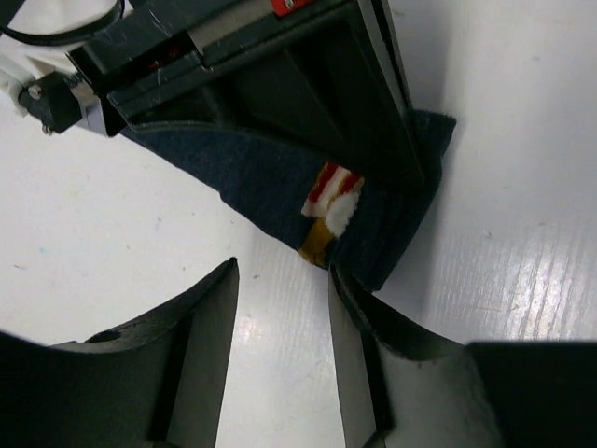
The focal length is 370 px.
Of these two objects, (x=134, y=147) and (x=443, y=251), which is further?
(x=134, y=147)

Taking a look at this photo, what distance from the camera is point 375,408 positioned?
61 mm

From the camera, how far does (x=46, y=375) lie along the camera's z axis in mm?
41

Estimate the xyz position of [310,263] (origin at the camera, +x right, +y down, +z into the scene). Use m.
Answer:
(0.007, 0.019, 0.191)

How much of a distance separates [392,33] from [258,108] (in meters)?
0.06

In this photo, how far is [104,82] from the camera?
12.2 centimetres

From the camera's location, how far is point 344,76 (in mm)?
121

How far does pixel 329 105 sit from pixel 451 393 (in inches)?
4.29

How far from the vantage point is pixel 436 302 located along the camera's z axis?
16.7cm

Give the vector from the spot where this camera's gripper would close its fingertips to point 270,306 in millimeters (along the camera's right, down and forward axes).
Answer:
(-9, 26, 52)

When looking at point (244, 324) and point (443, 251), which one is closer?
point (443, 251)

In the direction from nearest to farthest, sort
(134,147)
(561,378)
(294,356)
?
(561,378)
(294,356)
(134,147)

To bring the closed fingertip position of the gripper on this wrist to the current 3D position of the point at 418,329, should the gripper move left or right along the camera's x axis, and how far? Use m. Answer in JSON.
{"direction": "right", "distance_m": 0.033}

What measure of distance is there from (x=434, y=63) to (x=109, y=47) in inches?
5.17

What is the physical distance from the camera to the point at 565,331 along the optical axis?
147 millimetres

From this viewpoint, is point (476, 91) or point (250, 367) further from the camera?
point (250, 367)

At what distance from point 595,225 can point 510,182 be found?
3.4 cm

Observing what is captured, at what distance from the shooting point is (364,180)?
6.51 inches

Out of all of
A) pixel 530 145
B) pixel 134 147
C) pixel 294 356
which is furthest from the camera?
pixel 134 147

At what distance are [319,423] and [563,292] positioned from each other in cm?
13.2

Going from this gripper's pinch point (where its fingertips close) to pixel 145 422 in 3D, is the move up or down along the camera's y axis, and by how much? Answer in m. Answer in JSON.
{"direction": "down", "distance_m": 0.018}

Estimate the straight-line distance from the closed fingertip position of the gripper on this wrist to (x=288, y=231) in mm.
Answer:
40

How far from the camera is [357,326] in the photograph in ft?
0.28

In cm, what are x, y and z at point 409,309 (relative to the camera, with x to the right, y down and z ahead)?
(5.3, 3.9, 17.2)

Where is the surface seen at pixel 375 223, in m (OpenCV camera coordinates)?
(0.035, -0.001, 0.165)

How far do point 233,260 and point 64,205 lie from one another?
192 millimetres

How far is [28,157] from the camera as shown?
28.3cm
